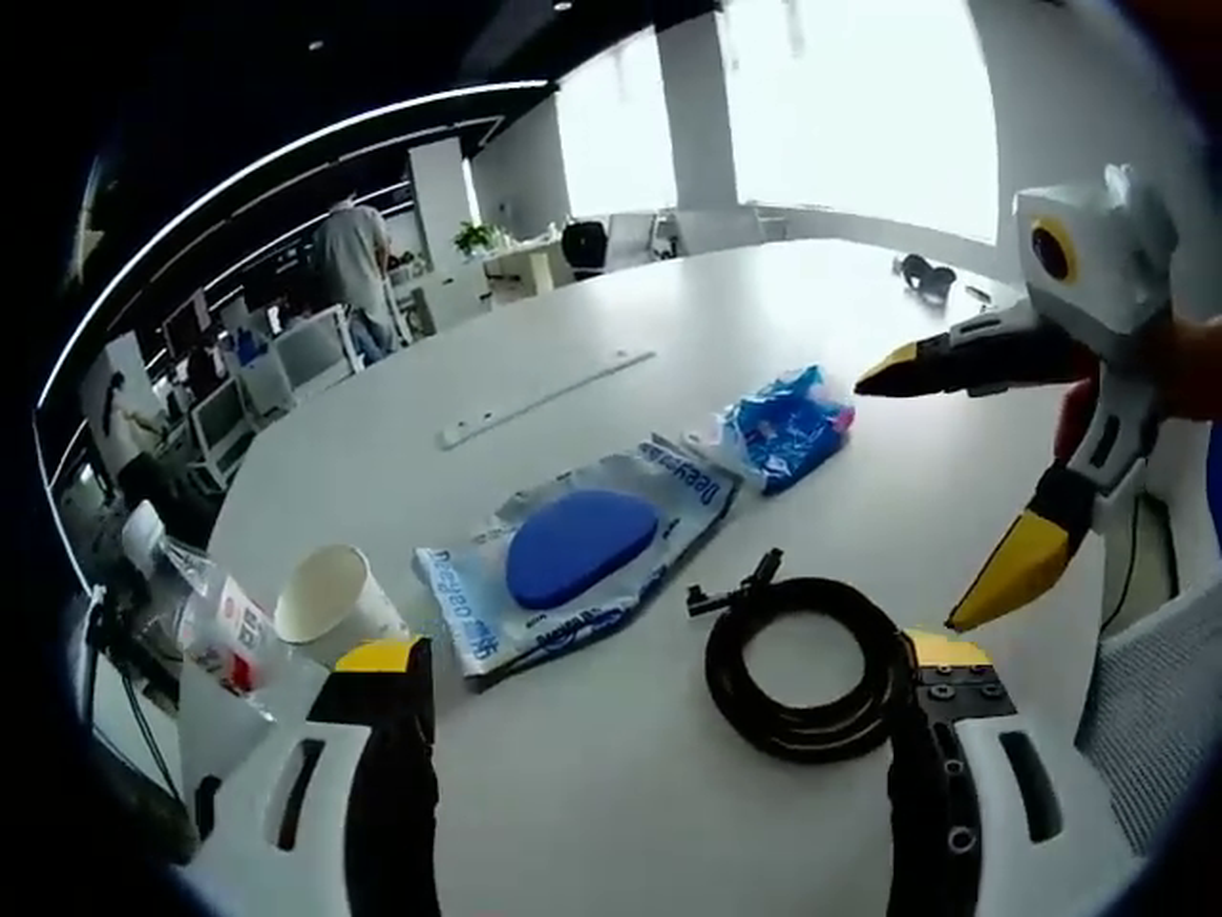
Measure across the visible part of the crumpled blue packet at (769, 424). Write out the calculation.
Real size: about 7.9 cm
Edge pixels: (747, 396), (808, 474)
Apparent size = sqrt((808 - 747)^2 + (474 - 396)^2) = 99 px
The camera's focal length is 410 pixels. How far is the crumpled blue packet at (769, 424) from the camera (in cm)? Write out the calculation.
Depth = focal length * real size / apparent size = 410 * 7.9 / 99 = 32.7 cm
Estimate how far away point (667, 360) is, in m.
0.501
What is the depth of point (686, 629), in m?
0.214
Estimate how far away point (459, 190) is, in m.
4.017
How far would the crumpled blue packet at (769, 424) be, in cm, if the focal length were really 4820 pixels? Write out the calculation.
Depth = focal length * real size / apparent size = 4820 * 7.9 / 99 = 384.6 cm
